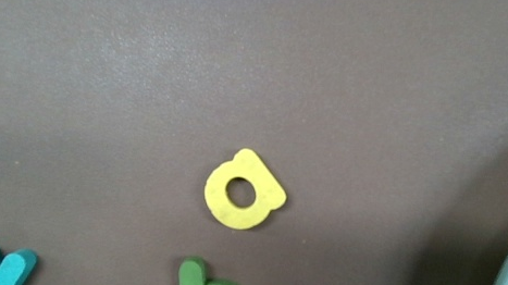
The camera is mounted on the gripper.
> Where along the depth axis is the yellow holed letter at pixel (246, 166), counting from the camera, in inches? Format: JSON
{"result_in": 5.9}
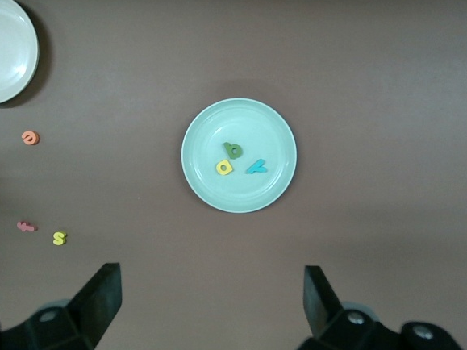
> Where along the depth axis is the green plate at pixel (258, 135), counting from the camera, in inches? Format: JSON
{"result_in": 21.8}
